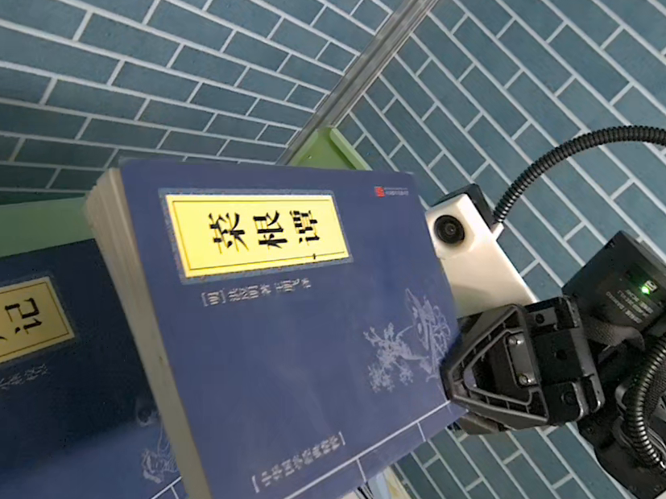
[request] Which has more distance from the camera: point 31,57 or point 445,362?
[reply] Point 31,57
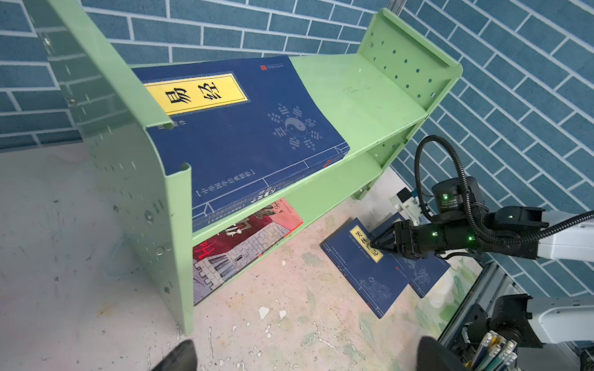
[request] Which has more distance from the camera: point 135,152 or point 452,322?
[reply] Point 452,322
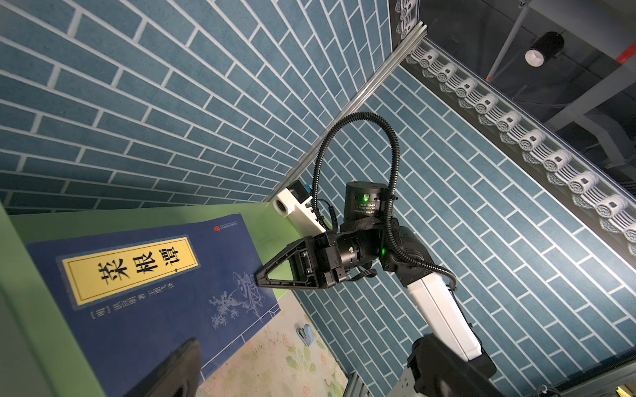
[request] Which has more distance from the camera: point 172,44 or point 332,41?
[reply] Point 332,41
